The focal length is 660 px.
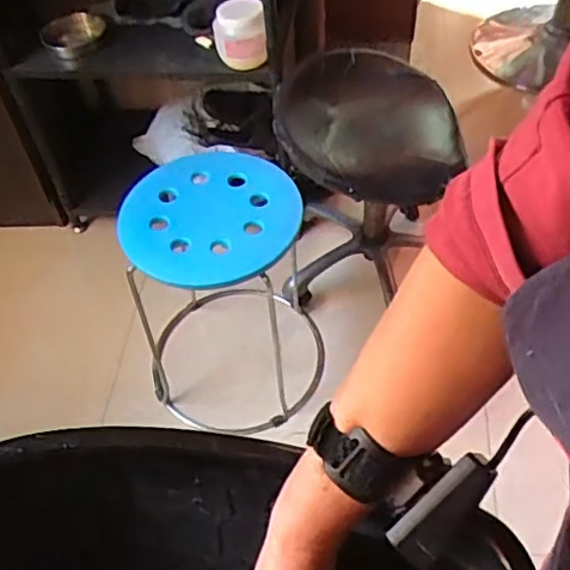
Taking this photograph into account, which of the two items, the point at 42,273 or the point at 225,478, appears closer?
the point at 225,478

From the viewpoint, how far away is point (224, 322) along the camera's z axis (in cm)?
152.6

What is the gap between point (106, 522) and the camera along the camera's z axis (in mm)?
510

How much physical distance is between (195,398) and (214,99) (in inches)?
32.14

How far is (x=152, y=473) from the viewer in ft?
1.617

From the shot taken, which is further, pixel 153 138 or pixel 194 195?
pixel 153 138

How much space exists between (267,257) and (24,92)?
796 millimetres

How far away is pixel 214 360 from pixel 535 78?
148.0 centimetres

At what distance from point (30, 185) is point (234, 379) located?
0.771 m

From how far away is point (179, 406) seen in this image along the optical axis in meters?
1.414

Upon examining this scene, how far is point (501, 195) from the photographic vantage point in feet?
0.965

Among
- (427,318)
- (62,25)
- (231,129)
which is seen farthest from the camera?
(231,129)

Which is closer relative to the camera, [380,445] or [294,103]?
[380,445]

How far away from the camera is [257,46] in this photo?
1312 mm

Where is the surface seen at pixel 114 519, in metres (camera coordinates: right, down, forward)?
(-0.131, 0.180, 0.510)

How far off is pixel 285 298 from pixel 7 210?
88.9 centimetres

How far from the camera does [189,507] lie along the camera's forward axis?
0.512m

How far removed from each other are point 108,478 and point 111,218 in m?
1.365

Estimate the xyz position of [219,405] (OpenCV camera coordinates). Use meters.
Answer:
(-0.140, 0.257, 1.413)

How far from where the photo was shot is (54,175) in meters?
1.658

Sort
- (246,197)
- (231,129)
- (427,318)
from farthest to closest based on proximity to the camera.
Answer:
1. (231,129)
2. (246,197)
3. (427,318)

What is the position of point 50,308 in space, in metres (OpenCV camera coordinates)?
(-0.607, 0.062, 1.716)

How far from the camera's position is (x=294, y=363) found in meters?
1.604
